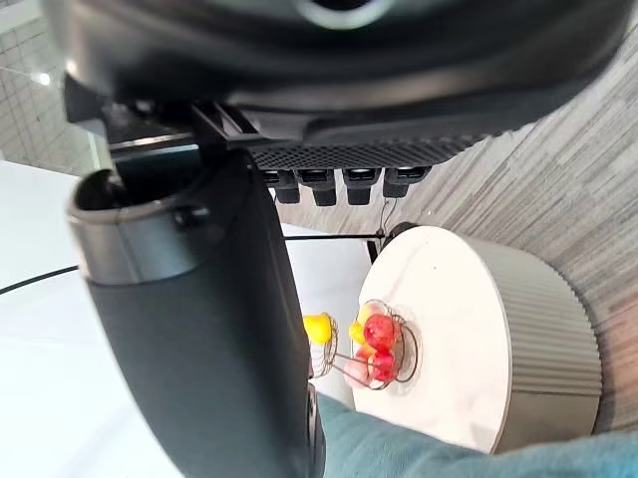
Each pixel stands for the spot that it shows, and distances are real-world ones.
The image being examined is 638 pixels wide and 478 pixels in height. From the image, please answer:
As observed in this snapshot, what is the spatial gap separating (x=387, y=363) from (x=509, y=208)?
1.742 feet

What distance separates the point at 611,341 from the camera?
0.56 metres

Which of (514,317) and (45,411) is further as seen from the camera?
(45,411)

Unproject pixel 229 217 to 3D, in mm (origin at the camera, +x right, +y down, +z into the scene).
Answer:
(-17, -4, 53)

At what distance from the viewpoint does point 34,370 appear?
0.70 meters

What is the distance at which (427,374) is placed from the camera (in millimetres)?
654

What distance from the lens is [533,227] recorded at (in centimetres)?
74.5

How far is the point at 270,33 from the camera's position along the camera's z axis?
42 mm

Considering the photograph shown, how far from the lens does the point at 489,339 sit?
0.54m

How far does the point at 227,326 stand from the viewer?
2.18 inches

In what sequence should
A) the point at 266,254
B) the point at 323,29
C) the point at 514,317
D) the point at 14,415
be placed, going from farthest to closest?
1. the point at 14,415
2. the point at 514,317
3. the point at 266,254
4. the point at 323,29

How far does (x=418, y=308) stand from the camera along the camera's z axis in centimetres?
72.6

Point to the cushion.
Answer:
(448, 454)

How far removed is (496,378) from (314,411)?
1.774ft

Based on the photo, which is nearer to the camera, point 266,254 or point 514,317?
point 266,254

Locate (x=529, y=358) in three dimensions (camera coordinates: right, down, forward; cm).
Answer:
(34.4, 19.6, 50.7)

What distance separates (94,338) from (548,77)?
99.7 cm

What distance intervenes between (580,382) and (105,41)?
0.74 m
